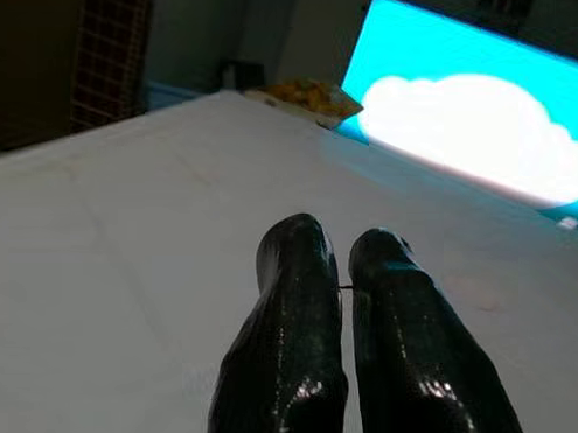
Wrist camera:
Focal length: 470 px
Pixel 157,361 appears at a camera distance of 24.4 cm.
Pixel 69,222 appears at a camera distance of 35.1 cm.
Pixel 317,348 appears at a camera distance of 6.3 cm.
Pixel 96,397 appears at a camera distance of 21.1 cm.
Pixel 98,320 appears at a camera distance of 26.1 cm.
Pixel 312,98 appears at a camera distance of 118.0 cm.
